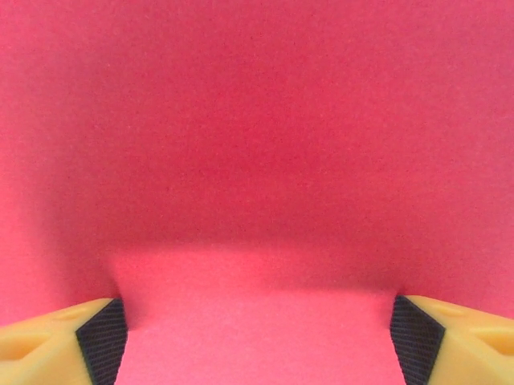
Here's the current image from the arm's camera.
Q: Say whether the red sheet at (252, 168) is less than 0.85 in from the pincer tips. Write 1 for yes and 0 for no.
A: 0
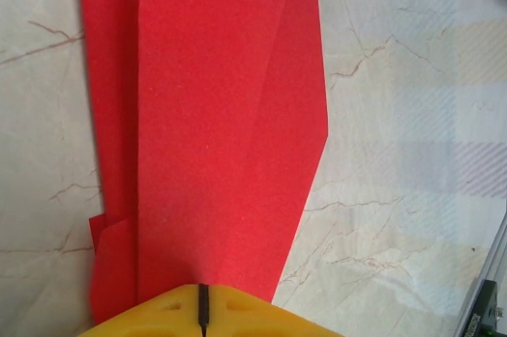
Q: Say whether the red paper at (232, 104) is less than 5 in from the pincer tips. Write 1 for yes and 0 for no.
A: 1
